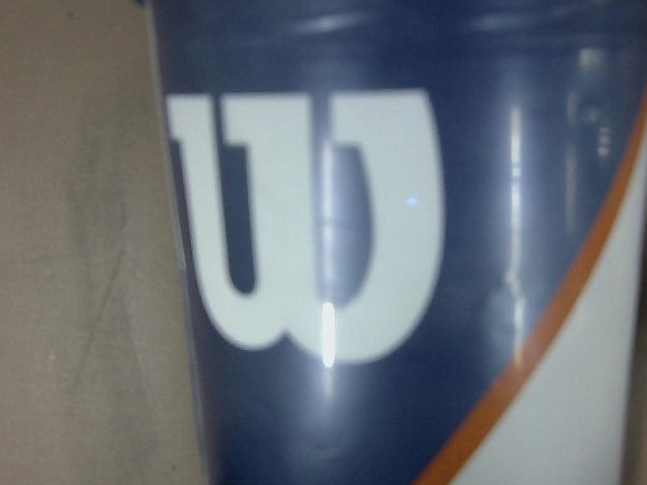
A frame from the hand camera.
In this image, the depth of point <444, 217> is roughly 3.5in.
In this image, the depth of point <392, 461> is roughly 3.8in.
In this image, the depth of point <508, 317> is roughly 3.7in.
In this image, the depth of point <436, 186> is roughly 3.4in.
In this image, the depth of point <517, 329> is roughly 3.8in.
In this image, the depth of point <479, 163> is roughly 3.4in.
